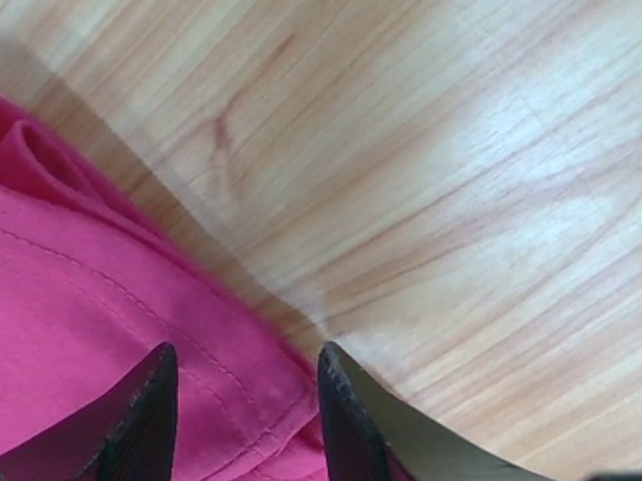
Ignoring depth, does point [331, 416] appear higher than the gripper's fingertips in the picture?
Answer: No.
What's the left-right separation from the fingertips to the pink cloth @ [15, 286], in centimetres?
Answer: In the left-right direction, the pink cloth @ [15, 286] is displaced from the claw by 5.4cm to the left.
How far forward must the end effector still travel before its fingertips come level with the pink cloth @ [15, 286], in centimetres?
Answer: The forward offset of the pink cloth @ [15, 286] from the gripper's fingertips along the gripper's axis is 1.5cm.
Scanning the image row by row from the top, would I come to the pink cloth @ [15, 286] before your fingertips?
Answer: Yes.
